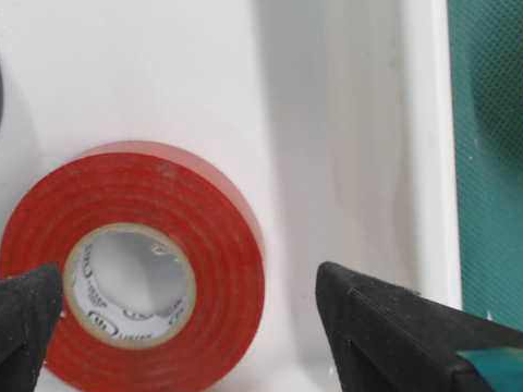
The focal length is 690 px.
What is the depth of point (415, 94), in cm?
14.4
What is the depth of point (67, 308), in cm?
19.3
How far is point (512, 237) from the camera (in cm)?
19.0
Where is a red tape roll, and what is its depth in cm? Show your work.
Location: (134, 185)
Opposite edges: (81, 158), (202, 389)
Apparent size = √((202 − 81)² + (389 − 158)²) = 261 px
Real size ≈ 7.1 cm
Distance from the camera = focal length × real size / apparent size = 690 × 7.1 / 261 = 18.8 cm
